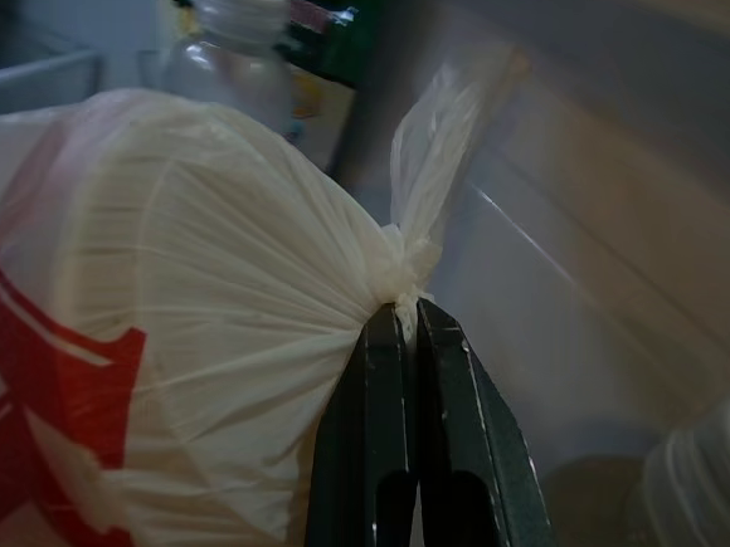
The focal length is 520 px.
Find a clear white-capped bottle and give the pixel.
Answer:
(239, 37)

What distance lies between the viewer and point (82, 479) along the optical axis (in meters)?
0.074

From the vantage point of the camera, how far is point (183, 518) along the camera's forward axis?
7.8 centimetres

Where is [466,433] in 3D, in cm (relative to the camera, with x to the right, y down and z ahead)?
(1.4, 2.2, 7.0)

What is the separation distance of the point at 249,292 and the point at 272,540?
0.135ft

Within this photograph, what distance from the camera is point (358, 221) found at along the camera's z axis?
0.368 feet

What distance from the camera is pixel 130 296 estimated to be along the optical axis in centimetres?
8.0

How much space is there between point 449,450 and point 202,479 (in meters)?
0.038

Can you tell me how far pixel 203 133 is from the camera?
0.098 m

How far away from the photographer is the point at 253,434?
84 mm

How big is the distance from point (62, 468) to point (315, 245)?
0.178ft

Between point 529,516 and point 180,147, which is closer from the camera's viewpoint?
point 529,516

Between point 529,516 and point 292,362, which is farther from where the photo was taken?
point 292,362

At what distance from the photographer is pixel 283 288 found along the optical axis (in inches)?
3.86

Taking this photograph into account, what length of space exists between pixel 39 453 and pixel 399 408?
0.052 meters

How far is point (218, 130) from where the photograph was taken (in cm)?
10.1

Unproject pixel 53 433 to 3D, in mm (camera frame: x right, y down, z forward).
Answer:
(-44, 23, 74)
